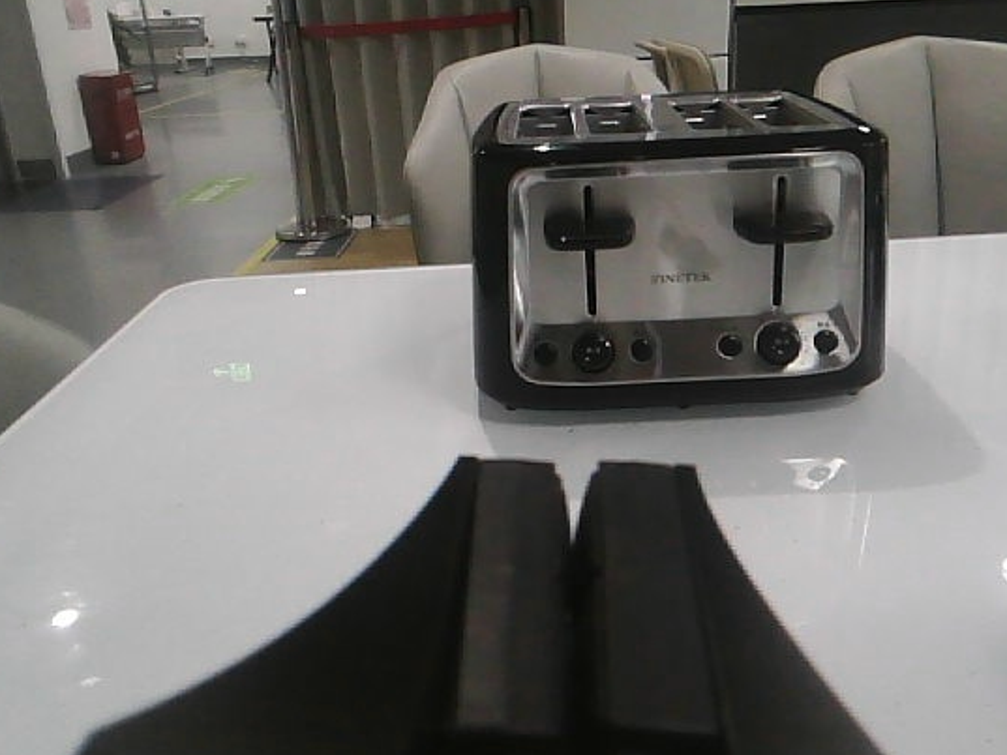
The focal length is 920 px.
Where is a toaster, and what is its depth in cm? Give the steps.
Location: (677, 248)
Endpoints: (473, 250), (886, 250)
Apparent size = 886 − 473 = 413 px
Real size ≈ 25.5 cm
Distance = focal length × real size ÷ apparent size = 920 × 25.5 ÷ 413 = 56.8 cm
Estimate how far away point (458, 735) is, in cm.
7.1
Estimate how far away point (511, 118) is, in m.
0.667
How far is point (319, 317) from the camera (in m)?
0.802
